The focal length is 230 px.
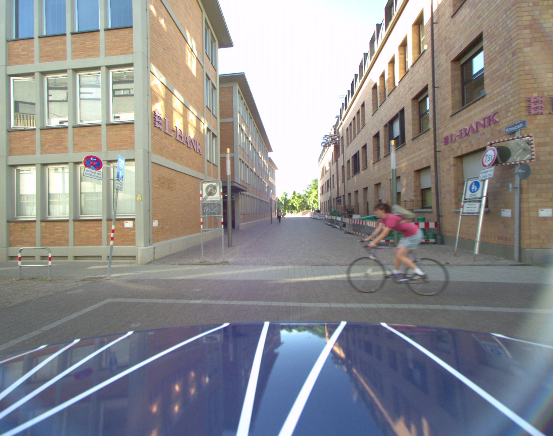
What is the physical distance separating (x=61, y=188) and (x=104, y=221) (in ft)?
6.84

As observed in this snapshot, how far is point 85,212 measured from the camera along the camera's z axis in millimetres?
7489

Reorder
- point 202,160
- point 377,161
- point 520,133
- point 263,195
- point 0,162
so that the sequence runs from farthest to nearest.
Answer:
point 263,195
point 377,161
point 202,160
point 0,162
point 520,133

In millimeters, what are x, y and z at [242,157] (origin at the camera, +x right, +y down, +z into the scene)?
(-3377, -5901, 21785)

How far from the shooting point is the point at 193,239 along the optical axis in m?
10.6

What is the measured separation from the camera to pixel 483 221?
263 inches

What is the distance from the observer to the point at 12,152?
293 inches

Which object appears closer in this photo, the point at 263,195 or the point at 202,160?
the point at 202,160

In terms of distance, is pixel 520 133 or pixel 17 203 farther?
pixel 17 203

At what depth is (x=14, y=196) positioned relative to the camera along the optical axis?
7.62 m

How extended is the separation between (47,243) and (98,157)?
3479mm

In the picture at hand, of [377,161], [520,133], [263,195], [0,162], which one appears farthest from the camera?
[263,195]

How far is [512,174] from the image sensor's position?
666cm

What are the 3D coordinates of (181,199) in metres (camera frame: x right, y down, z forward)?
(-4.26, -0.85, 9.84)

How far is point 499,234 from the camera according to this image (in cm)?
726

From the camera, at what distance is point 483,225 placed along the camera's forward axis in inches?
263

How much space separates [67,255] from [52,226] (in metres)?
1.15

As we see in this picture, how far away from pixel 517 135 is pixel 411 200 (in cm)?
624

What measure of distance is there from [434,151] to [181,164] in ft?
36.7

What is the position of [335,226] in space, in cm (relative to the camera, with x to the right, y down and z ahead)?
(511, 69, 2042)

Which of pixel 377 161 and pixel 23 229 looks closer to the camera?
pixel 23 229

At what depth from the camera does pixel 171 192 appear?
9.10 metres

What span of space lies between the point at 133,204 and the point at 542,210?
11.7m
